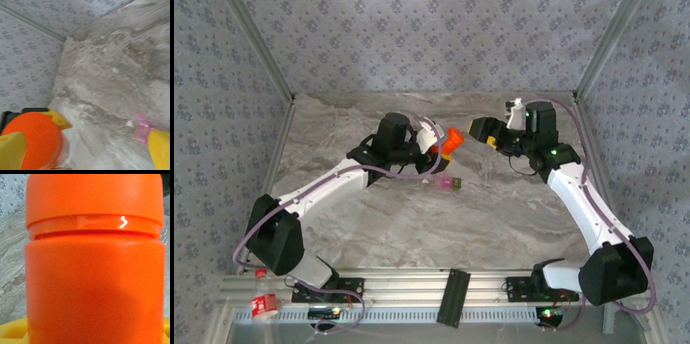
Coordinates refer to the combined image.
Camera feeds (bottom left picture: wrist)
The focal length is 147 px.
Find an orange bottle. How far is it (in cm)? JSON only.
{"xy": [96, 286], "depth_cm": 4.6}
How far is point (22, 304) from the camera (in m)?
0.33
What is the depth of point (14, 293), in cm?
34.3
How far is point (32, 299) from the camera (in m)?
0.06
